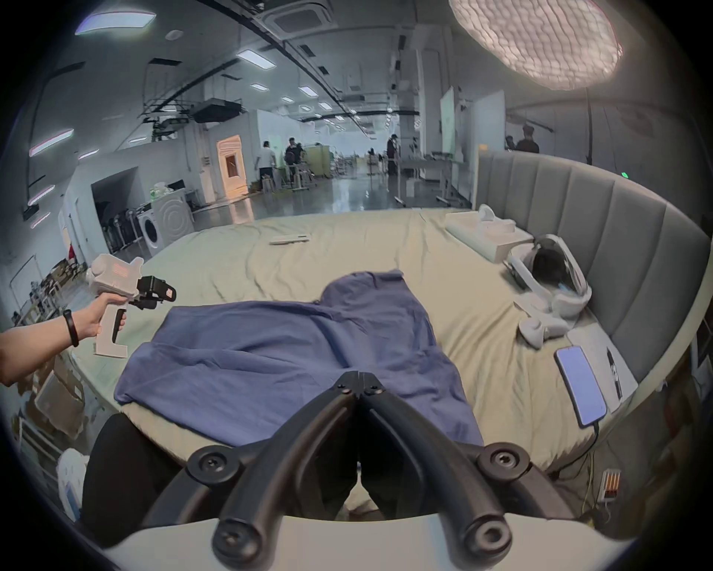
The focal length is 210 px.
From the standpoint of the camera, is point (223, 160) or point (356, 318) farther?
point (223, 160)

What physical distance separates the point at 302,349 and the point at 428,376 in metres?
0.211

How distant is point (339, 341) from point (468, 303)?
285 millimetres

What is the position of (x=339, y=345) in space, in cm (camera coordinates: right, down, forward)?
(-2.8, 9.8, 34.0)

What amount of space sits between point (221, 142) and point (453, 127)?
7266mm

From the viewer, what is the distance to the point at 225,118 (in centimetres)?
481.4

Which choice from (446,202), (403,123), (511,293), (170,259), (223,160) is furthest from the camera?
(223,160)

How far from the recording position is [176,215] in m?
2.029

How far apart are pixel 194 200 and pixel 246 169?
87.61 inches

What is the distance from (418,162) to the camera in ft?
9.132

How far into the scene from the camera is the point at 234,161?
18.815 feet

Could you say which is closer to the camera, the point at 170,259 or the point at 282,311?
the point at 282,311

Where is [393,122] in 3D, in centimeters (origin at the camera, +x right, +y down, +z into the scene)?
(116.5, -508.3, 525.3)

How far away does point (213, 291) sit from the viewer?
0.522 m

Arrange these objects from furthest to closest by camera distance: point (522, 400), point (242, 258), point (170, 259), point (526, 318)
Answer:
point (170, 259), point (242, 258), point (526, 318), point (522, 400)

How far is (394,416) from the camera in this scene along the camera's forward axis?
0.223 feet

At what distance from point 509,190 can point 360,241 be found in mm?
653

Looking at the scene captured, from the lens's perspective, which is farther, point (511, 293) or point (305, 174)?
point (305, 174)

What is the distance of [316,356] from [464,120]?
4446 mm

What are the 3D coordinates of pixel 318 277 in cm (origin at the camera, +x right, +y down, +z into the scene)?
(-9.9, -2.1, 54.4)

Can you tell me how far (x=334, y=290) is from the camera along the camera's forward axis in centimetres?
46.4

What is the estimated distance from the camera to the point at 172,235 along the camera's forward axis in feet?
6.610

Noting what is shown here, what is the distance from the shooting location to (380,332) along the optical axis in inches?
14.08
